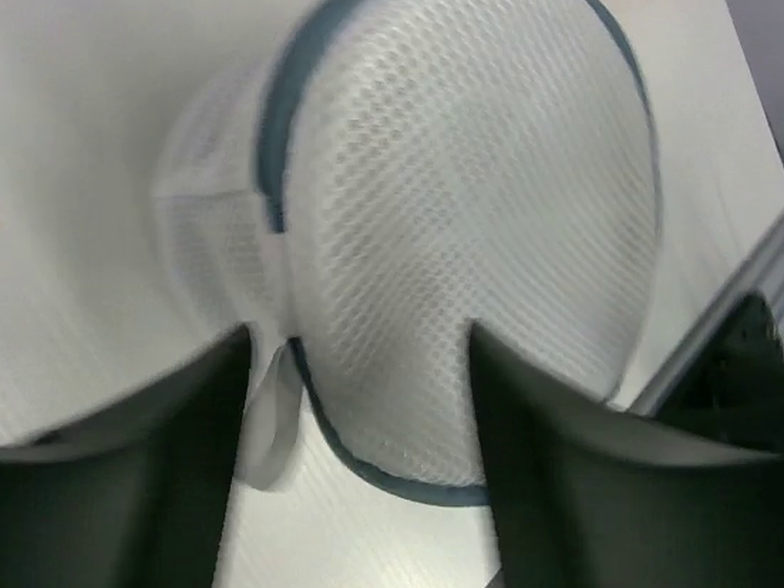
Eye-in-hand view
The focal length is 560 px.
| distance from fingertips to the laundry bag @ (467, 204) | 48 mm |
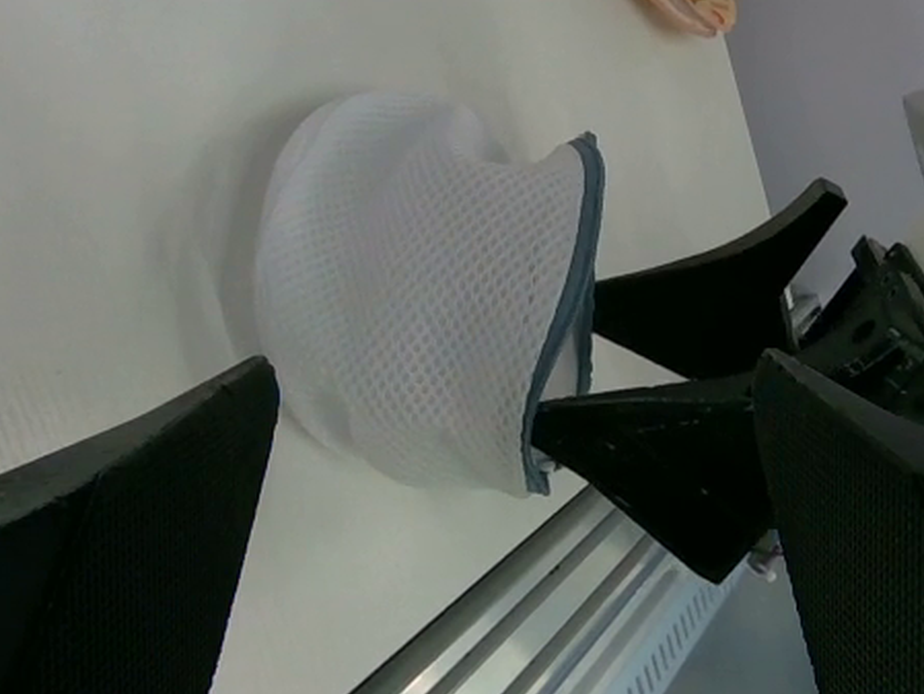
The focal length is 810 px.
| distance from fingertips to the bag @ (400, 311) | 126 mm |
